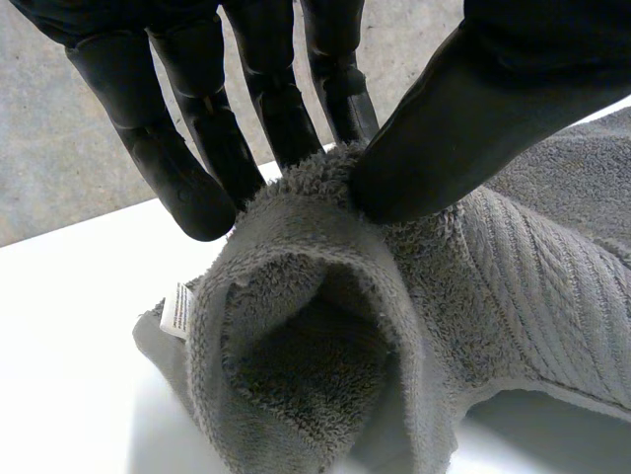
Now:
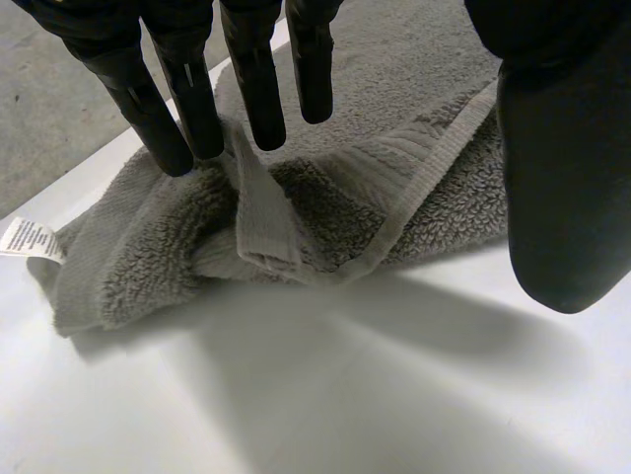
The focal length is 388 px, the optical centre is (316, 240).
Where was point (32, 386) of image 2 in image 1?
[106, 364]
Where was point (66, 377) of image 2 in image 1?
[135, 369]
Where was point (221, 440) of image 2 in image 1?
out of view
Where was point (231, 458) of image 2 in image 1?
out of view
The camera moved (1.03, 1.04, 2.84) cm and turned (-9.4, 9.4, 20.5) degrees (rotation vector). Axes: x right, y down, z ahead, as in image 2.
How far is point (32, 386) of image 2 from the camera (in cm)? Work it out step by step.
Match in image 1: (106, 364)
Lens distortion: small
With the camera's turn undone = (106, 364) rotated by (9.4, -9.4, -20.5) degrees = (82, 385)
Disparity in x = 82 - 32 = 50 px
Pixels from centre = 82 - 316 = -234 px
Depth = (focal length * move right - pixels from centre * move ahead) / disparity = (388 * 1.03 - (-234) * 2.84) / 50 = (399.64 - (-664.56)) / 50 = 1064.2 / 50 = 21.3 cm
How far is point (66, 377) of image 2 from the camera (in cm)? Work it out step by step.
Match in image 1: (135, 369)
Lens distortion: small
With the camera's turn undone = (135, 369) rotated by (9.4, -9.4, -20.5) degrees = (114, 377)
Disparity in x = 114 - 66 = 48 px
Pixels from centre = 114 - 316 = -202 px
Depth = (focal length * move right - pixels from centre * move ahead) / disparity = (388 * 1.03 - (-202) * 2.84) / 48 = (399.64 - (-573.68)) / 48 = 973.32 / 48 = 20.3 cm
